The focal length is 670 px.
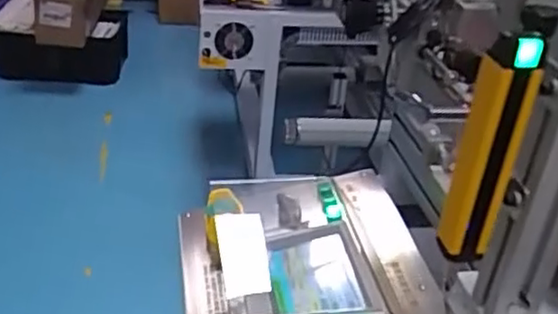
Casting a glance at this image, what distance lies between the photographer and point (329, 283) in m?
0.82

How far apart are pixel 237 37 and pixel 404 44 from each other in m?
1.30

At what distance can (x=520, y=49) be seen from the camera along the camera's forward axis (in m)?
0.46

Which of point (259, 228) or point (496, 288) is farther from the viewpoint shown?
point (259, 228)

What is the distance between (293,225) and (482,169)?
0.33 m

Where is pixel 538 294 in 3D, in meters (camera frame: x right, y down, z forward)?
(0.219, 0.116, 0.578)

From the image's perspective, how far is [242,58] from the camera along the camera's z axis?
2.08 meters

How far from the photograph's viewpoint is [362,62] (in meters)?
2.75

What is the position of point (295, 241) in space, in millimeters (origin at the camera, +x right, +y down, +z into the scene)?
(18, 97, 773)

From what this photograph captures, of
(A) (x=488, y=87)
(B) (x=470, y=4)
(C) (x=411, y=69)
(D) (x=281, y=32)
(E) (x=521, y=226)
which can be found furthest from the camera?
(D) (x=281, y=32)

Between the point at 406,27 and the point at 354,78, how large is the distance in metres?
2.05

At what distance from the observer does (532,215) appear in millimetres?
534

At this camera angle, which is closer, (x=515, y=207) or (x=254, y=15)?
(x=515, y=207)

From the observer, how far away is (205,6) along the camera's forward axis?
2.07 m

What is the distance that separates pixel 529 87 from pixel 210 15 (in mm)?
1667

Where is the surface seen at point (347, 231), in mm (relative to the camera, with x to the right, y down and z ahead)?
(81, 88, 798)

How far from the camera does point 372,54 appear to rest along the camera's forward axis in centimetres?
265.5

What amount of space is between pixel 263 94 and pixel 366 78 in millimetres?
746

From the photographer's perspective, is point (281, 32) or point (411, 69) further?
point (281, 32)

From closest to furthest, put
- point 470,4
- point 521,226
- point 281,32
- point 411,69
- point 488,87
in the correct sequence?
point 488,87
point 521,226
point 470,4
point 411,69
point 281,32

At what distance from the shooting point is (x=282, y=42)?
206.8 cm

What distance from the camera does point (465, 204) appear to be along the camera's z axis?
526 millimetres

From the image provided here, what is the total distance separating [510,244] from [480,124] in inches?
4.99
